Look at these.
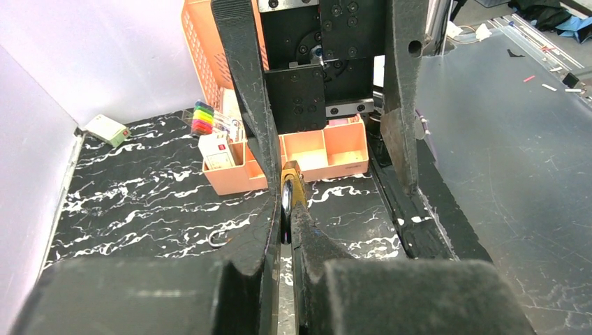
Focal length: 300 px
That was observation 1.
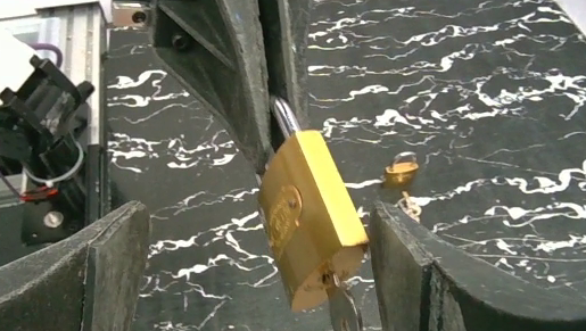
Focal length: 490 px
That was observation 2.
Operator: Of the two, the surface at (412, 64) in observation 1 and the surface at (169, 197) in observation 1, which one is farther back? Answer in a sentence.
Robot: Comparing the surface at (169, 197) in observation 1 and the surface at (412, 64) in observation 1, the more distant object is the surface at (169, 197) in observation 1.
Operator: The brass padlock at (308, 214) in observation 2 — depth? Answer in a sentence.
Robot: Looking through the camera, the brass padlock at (308, 214) in observation 2 is about 0.141 m away.
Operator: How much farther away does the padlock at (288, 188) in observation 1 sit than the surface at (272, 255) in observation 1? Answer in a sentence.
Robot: Taking the surface at (272, 255) in observation 1 as the reference, the padlock at (288, 188) in observation 1 is farther away by 0.069 m.
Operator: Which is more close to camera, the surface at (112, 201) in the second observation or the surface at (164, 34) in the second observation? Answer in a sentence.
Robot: From the camera's viewpoint, the closer of the surface at (112, 201) in the second observation and the surface at (164, 34) in the second observation is the surface at (164, 34) in the second observation.
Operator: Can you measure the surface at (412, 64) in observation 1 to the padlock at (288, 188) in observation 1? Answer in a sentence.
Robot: The direct distance between the surface at (412, 64) in observation 1 and the padlock at (288, 188) in observation 1 works out to 0.097 m.
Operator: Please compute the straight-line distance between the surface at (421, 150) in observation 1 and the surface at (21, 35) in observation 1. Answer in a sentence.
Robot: Measured in 3D, the distance from the surface at (421, 150) in observation 1 to the surface at (21, 35) in observation 1 is 0.918 m.
